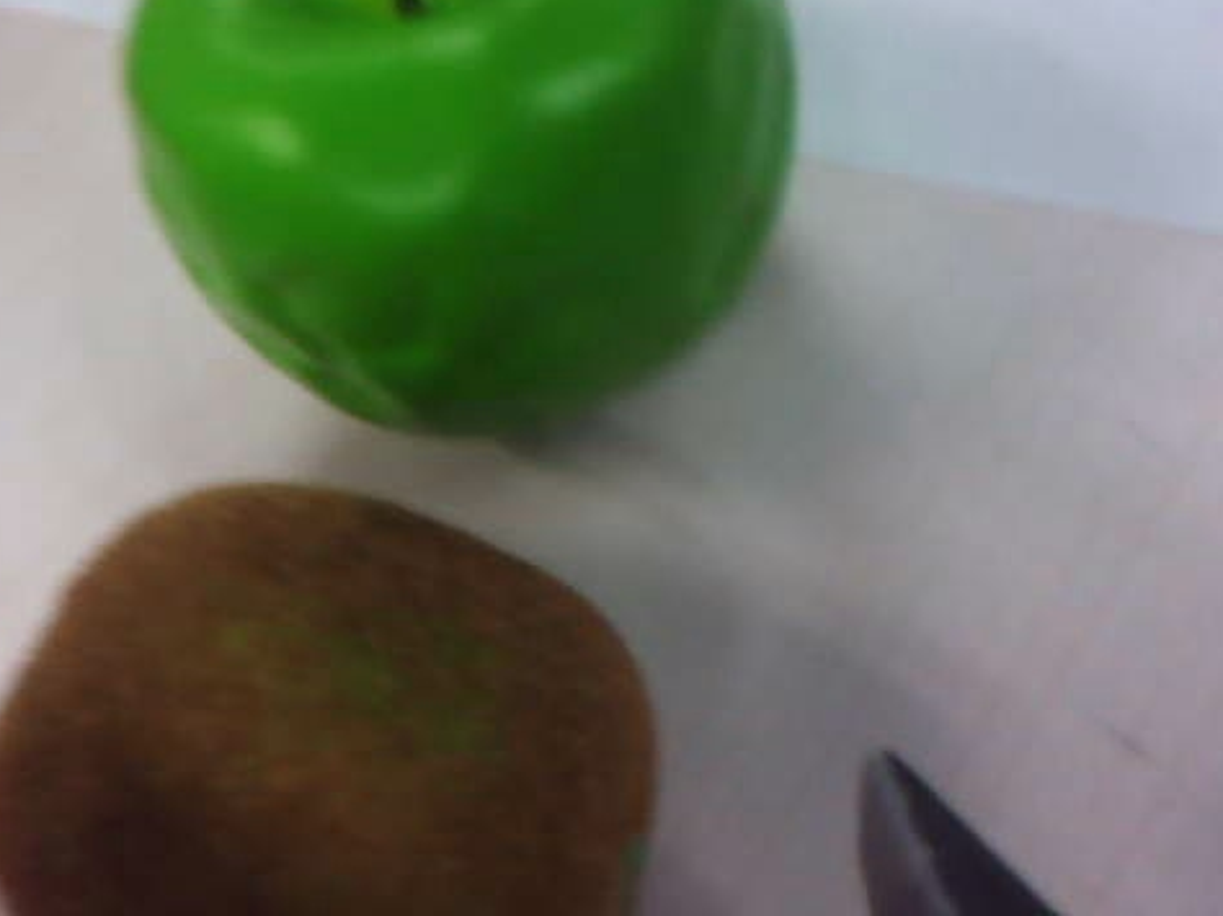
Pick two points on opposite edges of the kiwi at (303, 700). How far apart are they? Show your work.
Physical size ≈ 6.6 cm
Endpoints: (6, 700), (646, 700)
Size in pixels = 646 - 6 = 640 px
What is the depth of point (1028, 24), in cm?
17.8
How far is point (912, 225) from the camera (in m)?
0.17
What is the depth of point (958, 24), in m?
0.18
